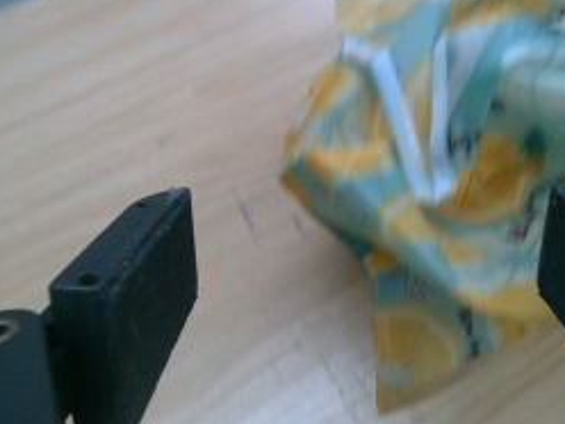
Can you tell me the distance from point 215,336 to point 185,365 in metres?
0.017

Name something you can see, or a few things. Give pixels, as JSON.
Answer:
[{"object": "cloth", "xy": [424, 292]}]

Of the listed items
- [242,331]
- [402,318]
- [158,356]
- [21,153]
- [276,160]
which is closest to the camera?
[158,356]

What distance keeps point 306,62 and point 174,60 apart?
89 millimetres

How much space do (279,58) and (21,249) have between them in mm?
182

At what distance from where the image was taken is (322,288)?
0.225 metres

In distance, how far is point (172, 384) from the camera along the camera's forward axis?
0.214 m

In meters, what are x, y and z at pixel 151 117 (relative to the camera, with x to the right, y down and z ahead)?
(-0.078, -0.057, 0.301)

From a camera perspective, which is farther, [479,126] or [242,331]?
[242,331]

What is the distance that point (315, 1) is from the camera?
335 millimetres

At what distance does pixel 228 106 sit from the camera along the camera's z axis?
295 millimetres

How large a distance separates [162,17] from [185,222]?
0.301m

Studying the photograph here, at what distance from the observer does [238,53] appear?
319mm

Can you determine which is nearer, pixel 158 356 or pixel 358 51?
pixel 158 356

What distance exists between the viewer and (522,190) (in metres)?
0.157

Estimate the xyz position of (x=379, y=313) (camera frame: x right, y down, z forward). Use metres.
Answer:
(0.035, 0.036, 0.178)

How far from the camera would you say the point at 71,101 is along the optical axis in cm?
32.1

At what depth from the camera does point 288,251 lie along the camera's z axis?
0.779 feet
